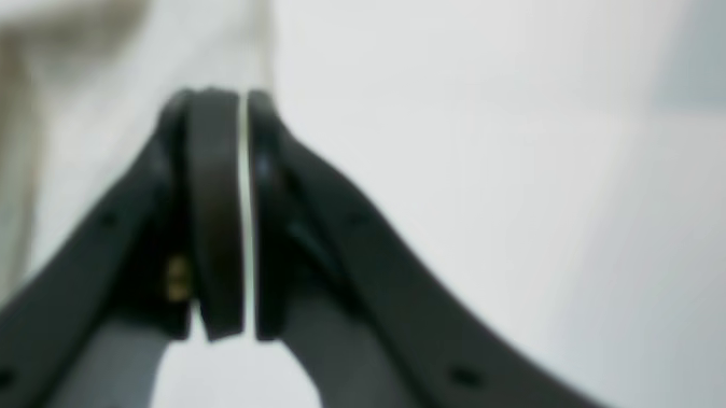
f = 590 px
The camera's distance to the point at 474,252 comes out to 19 centimeters.
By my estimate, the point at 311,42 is 17 centimeters from the camera.
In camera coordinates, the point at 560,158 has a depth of 19 centimeters.
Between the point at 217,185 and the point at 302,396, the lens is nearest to the point at 217,185.
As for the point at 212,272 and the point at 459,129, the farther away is the point at 459,129.
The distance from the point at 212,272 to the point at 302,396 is 10 centimeters.
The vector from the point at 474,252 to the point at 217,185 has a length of 12 centimeters.
